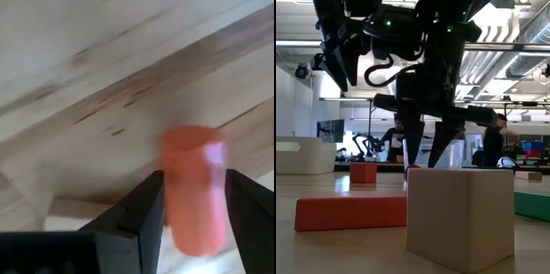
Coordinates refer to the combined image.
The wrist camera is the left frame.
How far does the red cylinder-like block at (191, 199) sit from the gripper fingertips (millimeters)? About 13 millimeters
